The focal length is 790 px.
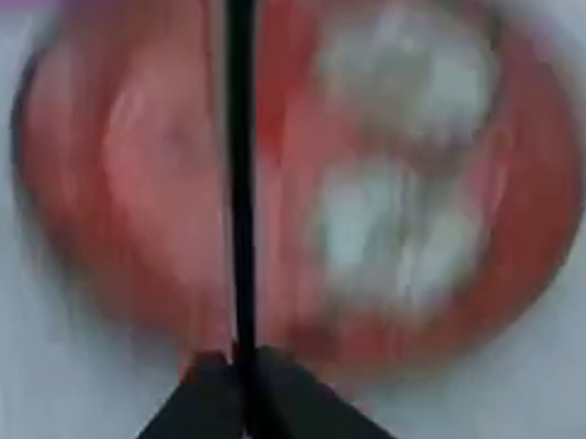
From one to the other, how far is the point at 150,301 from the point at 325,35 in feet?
0.444

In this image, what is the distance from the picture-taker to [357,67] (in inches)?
12.86

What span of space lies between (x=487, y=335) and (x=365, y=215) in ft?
0.195

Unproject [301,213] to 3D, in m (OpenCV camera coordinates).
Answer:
(0.002, -0.002, 0.291)

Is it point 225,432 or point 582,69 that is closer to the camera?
point 225,432

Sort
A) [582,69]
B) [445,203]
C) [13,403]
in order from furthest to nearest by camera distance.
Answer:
[582,69]
[445,203]
[13,403]

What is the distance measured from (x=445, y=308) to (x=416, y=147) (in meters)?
0.067

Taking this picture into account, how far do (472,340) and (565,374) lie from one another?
4.0cm

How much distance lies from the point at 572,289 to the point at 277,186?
111 mm

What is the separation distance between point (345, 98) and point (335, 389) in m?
0.115

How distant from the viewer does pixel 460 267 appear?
0.928ft

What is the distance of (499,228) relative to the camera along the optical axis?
290 millimetres

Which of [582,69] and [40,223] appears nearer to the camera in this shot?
[40,223]

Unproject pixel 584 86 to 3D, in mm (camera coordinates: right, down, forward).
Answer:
(117, -54, 348)

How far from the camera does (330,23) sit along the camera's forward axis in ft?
1.106

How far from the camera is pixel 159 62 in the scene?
0.319 metres

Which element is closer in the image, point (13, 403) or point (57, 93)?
point (13, 403)

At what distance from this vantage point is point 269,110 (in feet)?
1.027

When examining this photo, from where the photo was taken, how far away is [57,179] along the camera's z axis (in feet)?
0.939

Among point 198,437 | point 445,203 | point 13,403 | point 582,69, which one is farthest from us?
point 582,69

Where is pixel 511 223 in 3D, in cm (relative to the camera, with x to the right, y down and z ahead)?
(7.4, 0.2, 29.0)

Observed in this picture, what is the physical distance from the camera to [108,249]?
0.913ft

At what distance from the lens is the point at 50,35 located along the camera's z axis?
329mm
